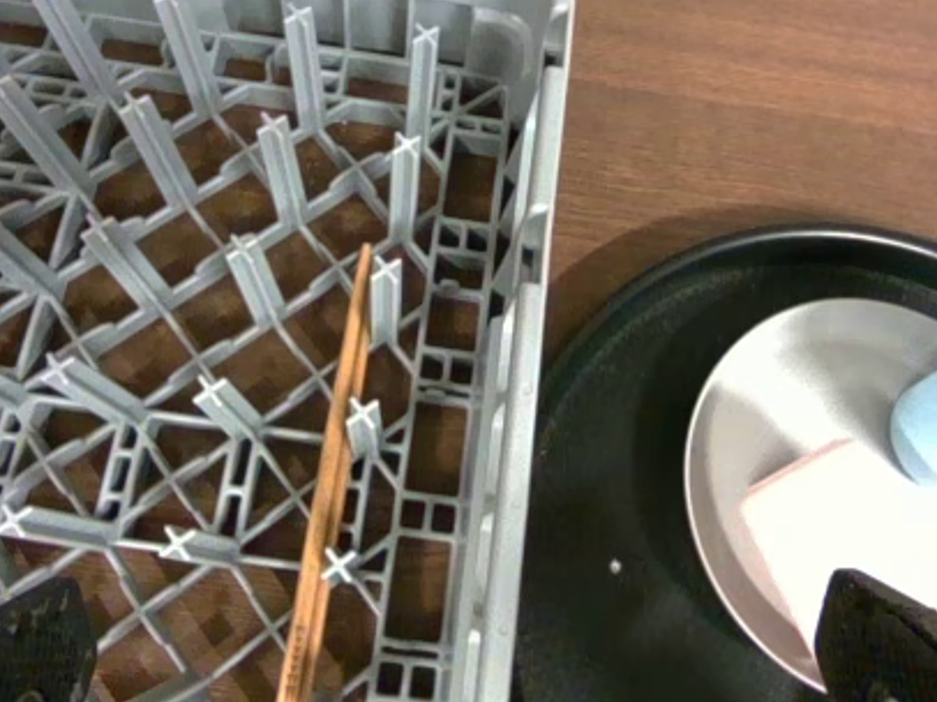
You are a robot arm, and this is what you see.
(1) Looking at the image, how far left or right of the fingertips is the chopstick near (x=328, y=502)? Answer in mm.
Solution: left 55 mm
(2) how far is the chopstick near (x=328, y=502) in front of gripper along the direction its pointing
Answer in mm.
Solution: around 182 mm
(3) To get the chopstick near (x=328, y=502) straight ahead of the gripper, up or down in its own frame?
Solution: down
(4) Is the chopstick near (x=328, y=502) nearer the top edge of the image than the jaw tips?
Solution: yes
